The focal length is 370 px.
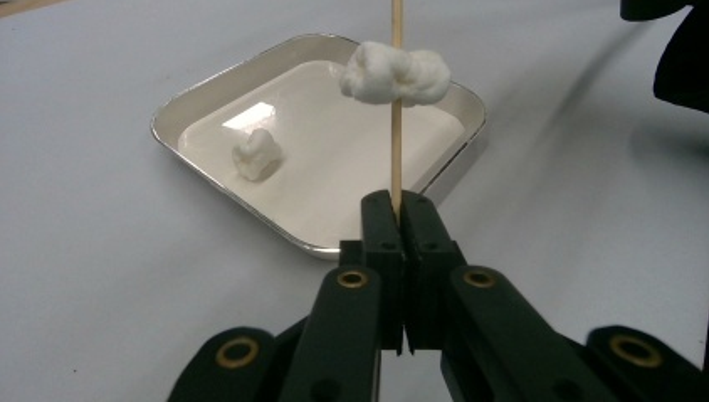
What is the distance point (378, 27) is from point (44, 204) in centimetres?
27.5

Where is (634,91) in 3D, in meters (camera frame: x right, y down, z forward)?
(0.206, -0.080, 0.266)

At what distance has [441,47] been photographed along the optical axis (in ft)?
0.989

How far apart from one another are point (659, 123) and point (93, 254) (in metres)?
0.338

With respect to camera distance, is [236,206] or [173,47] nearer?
[236,206]

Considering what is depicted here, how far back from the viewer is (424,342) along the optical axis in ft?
0.254

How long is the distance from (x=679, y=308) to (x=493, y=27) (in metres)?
0.270

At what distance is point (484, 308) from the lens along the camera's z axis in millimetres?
62

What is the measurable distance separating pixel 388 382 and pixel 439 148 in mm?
132

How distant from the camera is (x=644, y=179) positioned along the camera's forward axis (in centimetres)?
20.6

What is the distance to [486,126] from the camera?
23.3cm

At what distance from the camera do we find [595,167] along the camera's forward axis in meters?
0.211

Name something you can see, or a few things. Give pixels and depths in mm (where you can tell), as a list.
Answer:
- white marshmallow (410,74): 104 mm
- thin wooden skewer (397,157)
- small white tray (192,103): 216 mm

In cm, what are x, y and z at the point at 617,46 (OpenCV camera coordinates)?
(22.8, -13.4, 31.3)

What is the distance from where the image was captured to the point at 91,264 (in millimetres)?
158

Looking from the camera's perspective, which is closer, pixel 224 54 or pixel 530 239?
pixel 530 239

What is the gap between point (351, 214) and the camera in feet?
0.590

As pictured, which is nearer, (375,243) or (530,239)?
(375,243)
